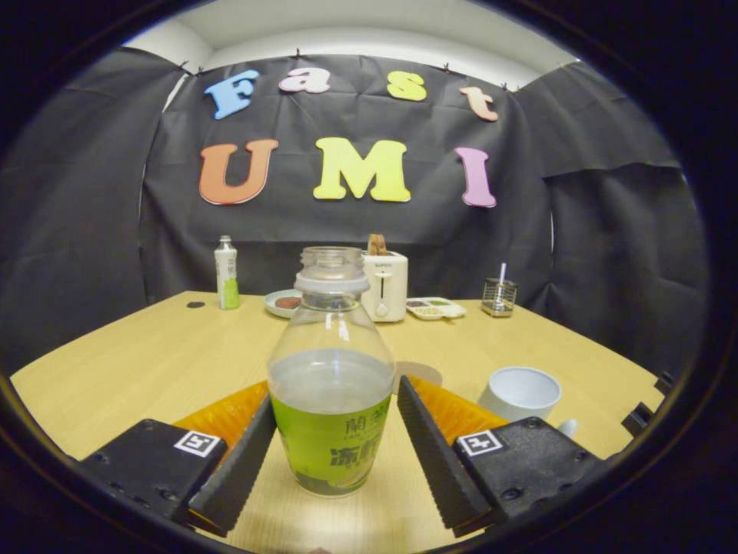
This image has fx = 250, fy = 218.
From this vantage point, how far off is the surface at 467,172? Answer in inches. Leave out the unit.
32.0
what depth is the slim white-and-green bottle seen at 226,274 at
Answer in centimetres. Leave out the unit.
52.0
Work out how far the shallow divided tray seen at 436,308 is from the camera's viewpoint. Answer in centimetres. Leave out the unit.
60.8
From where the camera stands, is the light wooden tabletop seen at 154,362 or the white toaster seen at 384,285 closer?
light wooden tabletop
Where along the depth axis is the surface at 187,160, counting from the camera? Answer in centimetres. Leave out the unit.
61.5
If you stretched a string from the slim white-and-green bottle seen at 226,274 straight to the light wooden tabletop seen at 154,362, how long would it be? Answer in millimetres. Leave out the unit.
323
